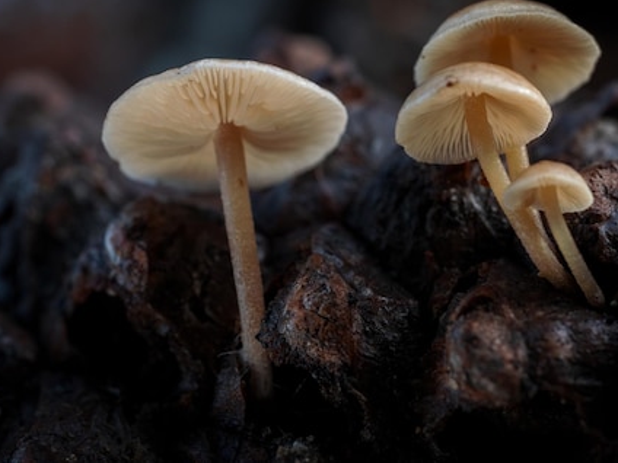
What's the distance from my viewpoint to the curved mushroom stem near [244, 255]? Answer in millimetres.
72 millimetres.
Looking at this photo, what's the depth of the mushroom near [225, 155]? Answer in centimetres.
7.7 centimetres.
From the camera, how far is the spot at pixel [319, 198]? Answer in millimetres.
86 millimetres.
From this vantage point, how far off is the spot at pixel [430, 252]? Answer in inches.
2.8 inches.
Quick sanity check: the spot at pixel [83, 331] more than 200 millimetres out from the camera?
No.
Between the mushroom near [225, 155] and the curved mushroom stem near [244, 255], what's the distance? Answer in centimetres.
1.0 centimetres.
